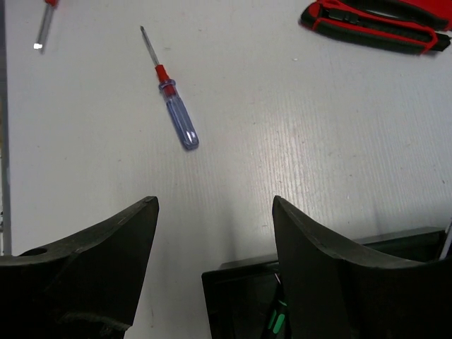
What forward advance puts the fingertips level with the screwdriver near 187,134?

Approx. 14.2 centimetres

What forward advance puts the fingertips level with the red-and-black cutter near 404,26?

Approx. 23.4 centimetres

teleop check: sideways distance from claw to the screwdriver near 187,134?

3.7 centimetres to the left

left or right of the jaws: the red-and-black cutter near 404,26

Right

